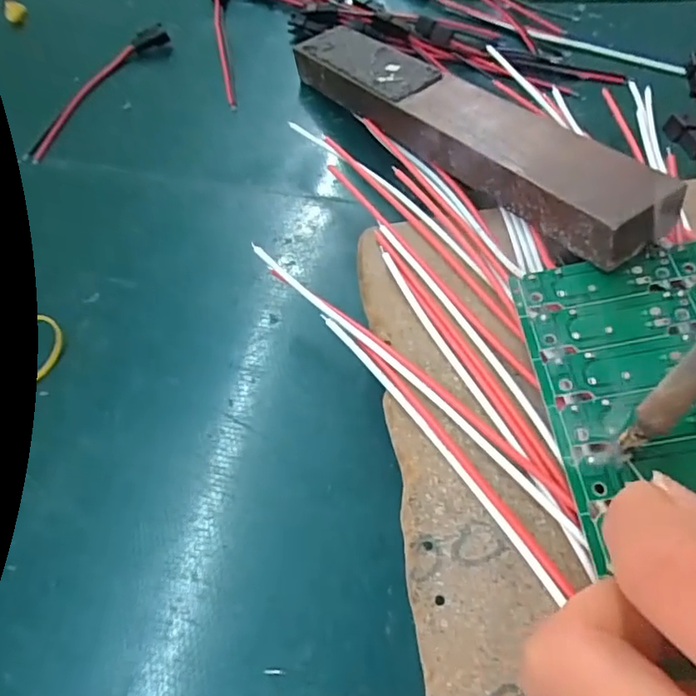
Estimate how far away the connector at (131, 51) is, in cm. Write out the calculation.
Edge pixels: (26, 155), (164, 28)
Physical size ≈ 9.2 cm
Size in the image = √((164 − 26)² + (155 − 28)²) = 188 px
Focal length ≈ 600 px
Distance from the camera = focal length × physical size / size in the image = 600 × 9.2 / 188 = 29.4 cm
